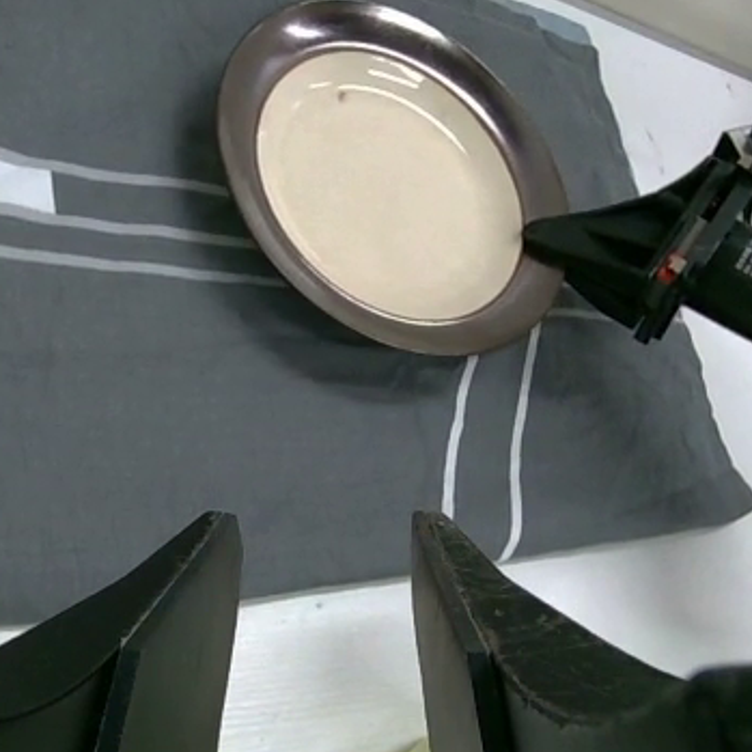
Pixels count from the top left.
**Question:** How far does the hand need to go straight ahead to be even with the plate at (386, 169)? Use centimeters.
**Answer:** Roughly 34.6 cm ahead of the tips.

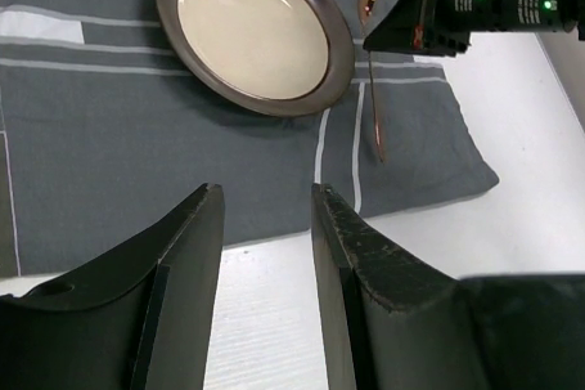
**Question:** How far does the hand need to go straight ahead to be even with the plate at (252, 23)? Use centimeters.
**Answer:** Roughly 34.1 cm ahead of the tips.

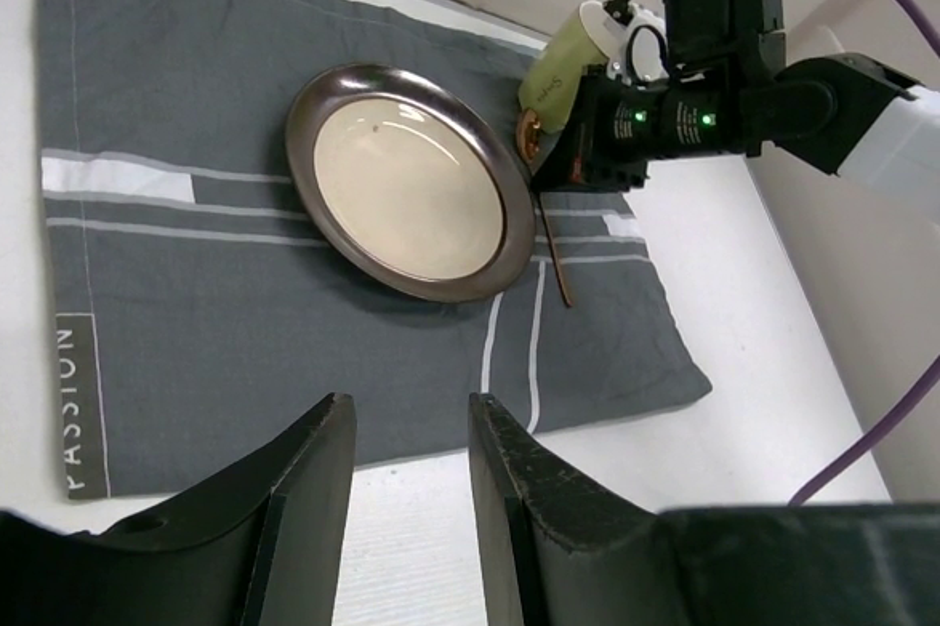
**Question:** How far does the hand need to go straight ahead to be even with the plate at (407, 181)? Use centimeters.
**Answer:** Roughly 34.0 cm ahead of the tips.

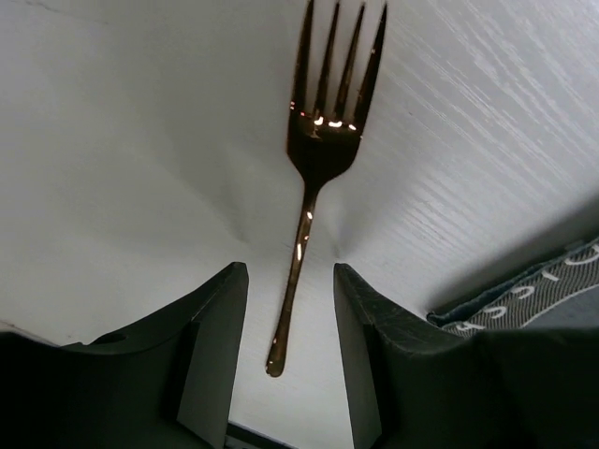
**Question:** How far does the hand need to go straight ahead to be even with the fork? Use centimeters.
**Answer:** Roughly 1.4 cm ahead of the tips.

